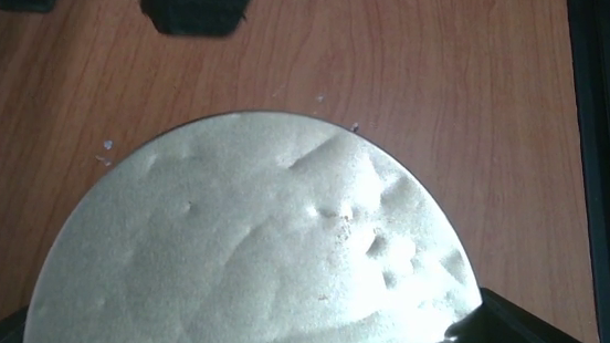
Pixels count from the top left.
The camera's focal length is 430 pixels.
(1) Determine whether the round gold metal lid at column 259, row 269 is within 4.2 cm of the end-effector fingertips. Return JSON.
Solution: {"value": true}
